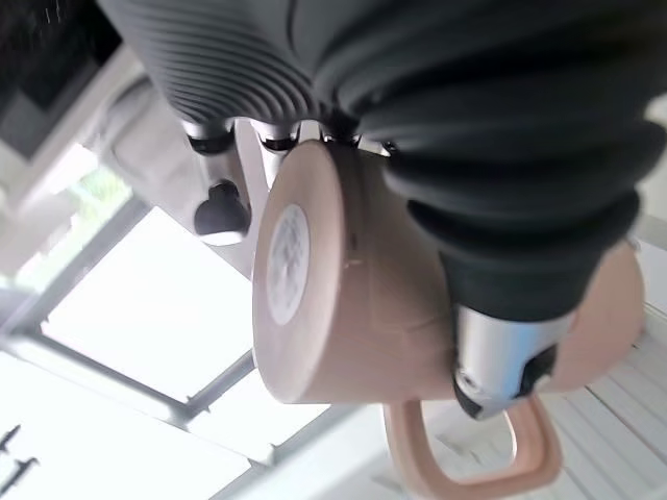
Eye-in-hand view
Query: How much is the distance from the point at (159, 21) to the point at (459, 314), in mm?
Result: It comes to 88 millimeters.
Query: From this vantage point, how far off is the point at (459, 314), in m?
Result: It's about 0.078 meters away.
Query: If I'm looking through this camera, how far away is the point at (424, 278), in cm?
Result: That's 8.5 centimeters.
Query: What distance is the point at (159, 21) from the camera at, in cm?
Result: Looks like 6.2 centimeters.
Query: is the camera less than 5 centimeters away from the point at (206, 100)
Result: no
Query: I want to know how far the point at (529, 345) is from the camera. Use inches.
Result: Somewhere near 2.9 inches.
